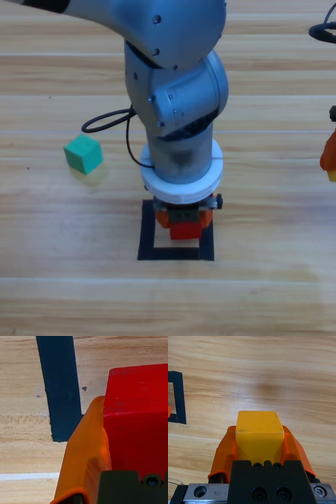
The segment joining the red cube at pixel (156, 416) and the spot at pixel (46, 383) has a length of 8.5 cm.
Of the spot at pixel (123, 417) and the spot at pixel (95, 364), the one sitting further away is the spot at pixel (95, 364).
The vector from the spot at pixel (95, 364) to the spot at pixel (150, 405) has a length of 6.4 cm.
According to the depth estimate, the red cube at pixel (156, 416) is 10.2 cm from the camera.
